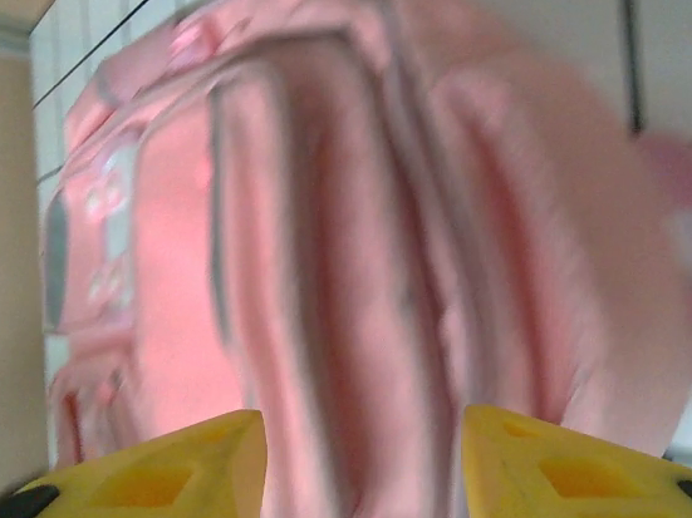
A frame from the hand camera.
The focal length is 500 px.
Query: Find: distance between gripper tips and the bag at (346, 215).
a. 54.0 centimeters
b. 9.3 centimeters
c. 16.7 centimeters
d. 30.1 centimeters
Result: b
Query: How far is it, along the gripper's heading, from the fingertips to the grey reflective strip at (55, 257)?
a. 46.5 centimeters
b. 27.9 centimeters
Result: b
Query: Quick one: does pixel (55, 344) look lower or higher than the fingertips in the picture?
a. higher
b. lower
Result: a
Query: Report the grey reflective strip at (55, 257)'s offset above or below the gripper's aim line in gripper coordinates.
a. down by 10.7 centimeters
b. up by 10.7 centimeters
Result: a
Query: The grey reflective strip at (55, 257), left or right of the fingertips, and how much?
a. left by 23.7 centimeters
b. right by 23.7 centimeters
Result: a
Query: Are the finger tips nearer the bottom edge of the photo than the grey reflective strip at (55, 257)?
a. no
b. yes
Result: b
